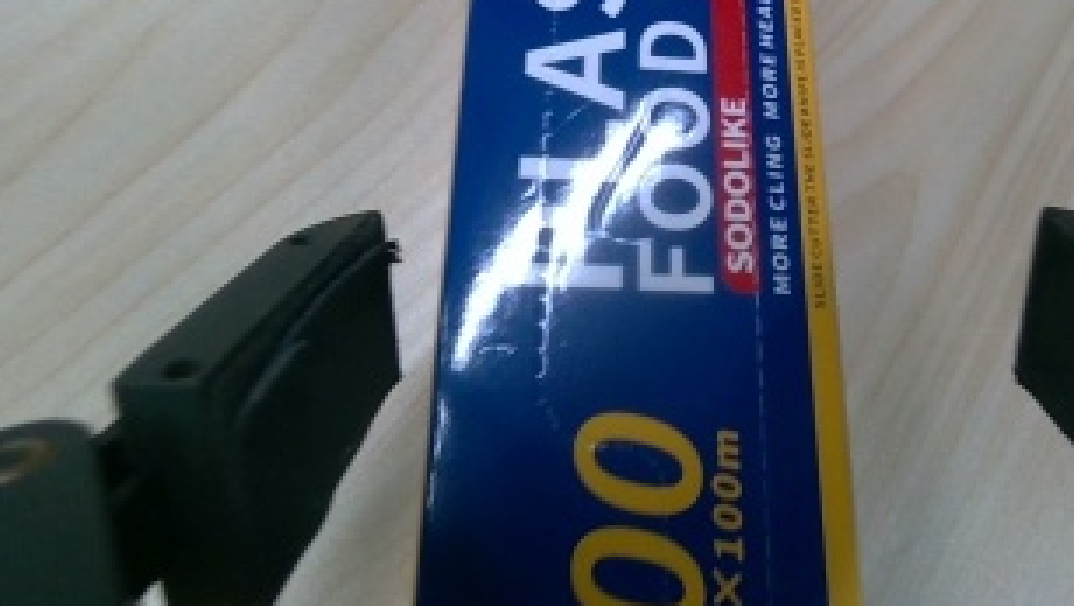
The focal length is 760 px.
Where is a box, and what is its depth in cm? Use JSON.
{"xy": [641, 467], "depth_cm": 11.9}
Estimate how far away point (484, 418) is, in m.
0.120
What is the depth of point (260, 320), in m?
0.070
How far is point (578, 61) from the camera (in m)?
0.147
